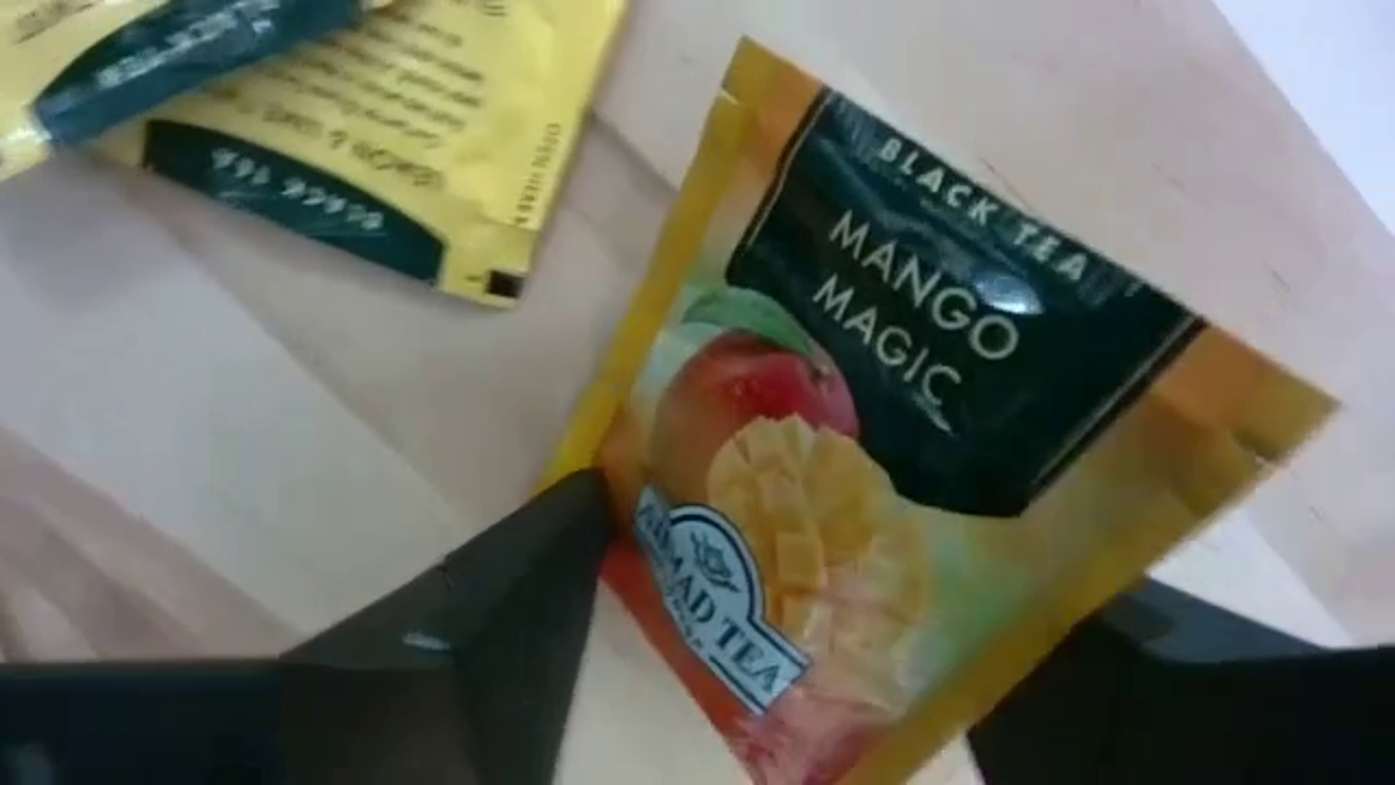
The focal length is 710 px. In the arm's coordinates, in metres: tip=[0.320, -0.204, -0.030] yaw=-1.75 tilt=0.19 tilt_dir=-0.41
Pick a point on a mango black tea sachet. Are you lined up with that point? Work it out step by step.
Mango black tea sachet: pixel (927, 472)
Where the gripper would land: (762, 509)
Gap right in the image ≈ 0.009 m
Gap up in the image ≈ 0.020 m
Image right, in the arm's axes = (cos(yaw), sin(yaw)) = (cos(-1.75), sin(-1.75)) = (-0.178, -0.984)
Image up, in the arm's axes = (-sin(yaw), cos(yaw)) = (0.984, -0.178)
Move = gap right * image right + gap up * image up = 0.009 * (-0.178, -0.984) + 0.020 * (0.984, -0.178) = (0.018, -0.012) m
New position = tip + move = (0.320, -0.204) + (0.018, -0.012) = (0.338, -0.216) m
Distance to move = sqrt(0.018^2 + (-0.012)^2) = 0.022 m
Lined up (within 0.02 m)? 0.022 >= 0.02, so no
